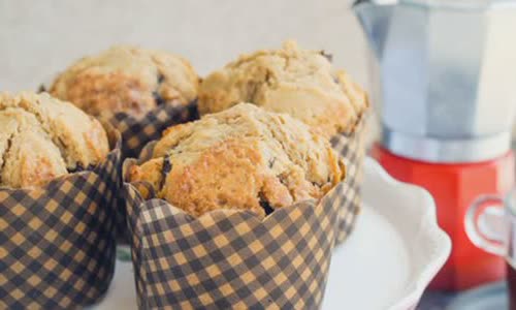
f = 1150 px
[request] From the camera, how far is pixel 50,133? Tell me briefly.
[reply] That's 40.0 cm.
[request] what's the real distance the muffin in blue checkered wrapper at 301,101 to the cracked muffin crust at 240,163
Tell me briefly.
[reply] roughly 6.2 cm
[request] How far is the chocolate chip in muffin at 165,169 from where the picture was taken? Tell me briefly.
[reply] Approximately 38.5 cm.
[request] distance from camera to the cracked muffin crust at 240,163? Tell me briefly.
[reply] Roughly 37.4 cm from the viewpoint.
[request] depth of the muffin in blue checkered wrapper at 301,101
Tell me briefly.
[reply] The depth is 42.7 cm.
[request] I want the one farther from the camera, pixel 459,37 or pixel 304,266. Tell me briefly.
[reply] It's pixel 459,37.
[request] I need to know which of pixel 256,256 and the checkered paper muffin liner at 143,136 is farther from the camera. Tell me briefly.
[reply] My answer is the checkered paper muffin liner at 143,136.
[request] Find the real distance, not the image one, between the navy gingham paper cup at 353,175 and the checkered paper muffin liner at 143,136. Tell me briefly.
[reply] My estimate is 8.3 cm.
